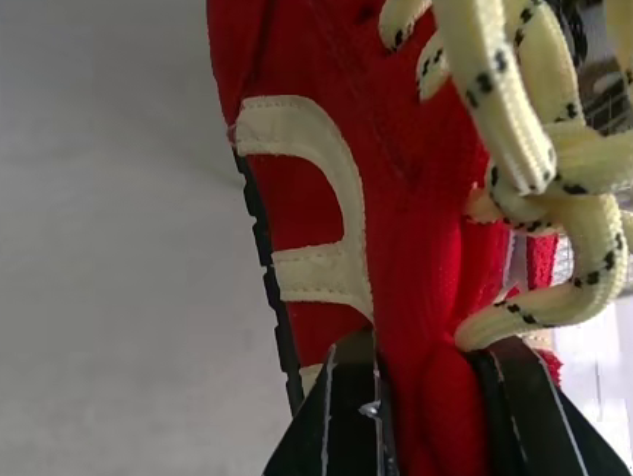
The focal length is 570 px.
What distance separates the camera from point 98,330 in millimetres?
288

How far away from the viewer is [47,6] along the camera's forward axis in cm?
32.2

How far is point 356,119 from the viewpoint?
0.317 ft

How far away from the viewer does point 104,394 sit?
281 millimetres

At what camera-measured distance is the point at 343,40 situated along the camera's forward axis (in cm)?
10.1

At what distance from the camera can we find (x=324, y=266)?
109 millimetres

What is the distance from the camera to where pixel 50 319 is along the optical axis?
11.16 inches

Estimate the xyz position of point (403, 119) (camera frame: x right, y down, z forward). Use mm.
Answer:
(13, -18, 87)

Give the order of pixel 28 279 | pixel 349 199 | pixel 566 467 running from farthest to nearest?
1. pixel 28 279
2. pixel 349 199
3. pixel 566 467

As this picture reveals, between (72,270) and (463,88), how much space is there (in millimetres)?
274

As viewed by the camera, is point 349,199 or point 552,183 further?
point 349,199

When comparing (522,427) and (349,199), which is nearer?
(522,427)

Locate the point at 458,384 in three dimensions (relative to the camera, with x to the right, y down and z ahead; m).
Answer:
(0.017, 0.018, 0.068)

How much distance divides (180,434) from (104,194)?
12.8cm

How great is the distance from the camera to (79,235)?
297 millimetres

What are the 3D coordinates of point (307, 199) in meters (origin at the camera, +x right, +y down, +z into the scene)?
(-0.002, -0.007, 0.114)

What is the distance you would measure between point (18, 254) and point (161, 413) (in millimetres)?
102

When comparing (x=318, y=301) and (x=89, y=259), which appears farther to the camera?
(x=89, y=259)

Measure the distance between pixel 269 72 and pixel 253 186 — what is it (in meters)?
0.025

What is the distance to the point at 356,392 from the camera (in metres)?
0.069

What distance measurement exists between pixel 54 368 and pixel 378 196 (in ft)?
0.798

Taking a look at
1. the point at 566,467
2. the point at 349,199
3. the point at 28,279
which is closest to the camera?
the point at 566,467
